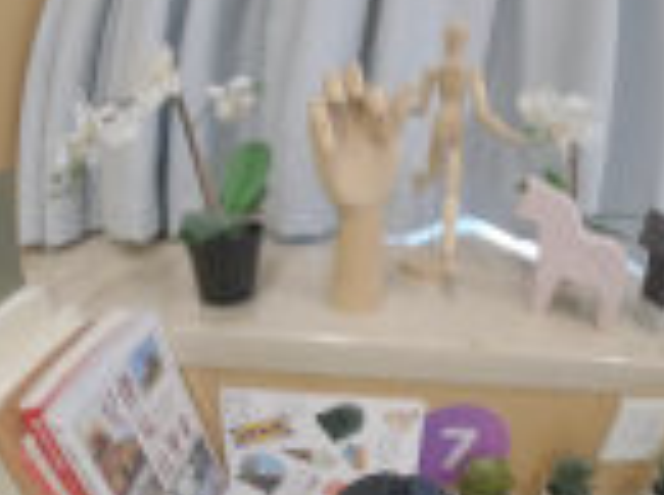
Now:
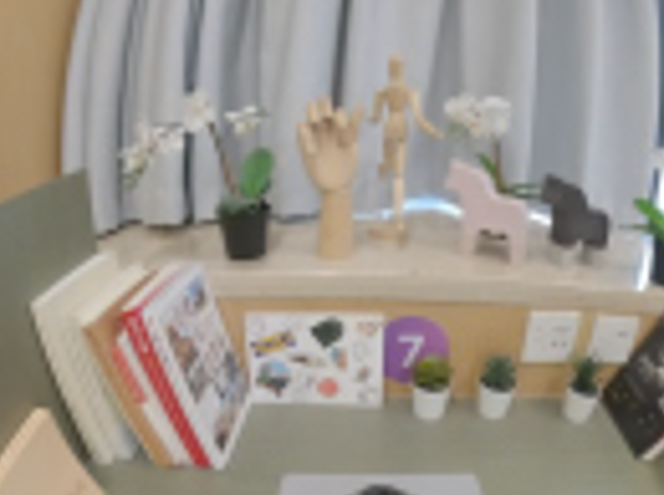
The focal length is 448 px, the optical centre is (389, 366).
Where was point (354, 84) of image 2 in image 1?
[389, 66]
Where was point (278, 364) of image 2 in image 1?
[268, 459]
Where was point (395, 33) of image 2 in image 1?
[442, 7]
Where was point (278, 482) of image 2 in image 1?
out of view
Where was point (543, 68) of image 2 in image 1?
[620, 71]
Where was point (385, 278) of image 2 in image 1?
[432, 350]
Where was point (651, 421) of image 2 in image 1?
out of view
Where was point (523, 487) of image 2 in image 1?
out of view
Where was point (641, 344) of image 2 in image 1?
out of view
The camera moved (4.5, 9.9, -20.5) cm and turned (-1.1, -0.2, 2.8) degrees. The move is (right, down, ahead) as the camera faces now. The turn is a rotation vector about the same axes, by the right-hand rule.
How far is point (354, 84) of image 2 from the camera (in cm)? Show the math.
Same point in image 1: (389, 66)
Lens distortion: too large to triangulate
Depth ≈ 75.3 cm
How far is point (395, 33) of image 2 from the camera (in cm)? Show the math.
Same point in image 1: (442, 7)
Lens distortion: too large to triangulate
Depth ≈ 72.6 cm
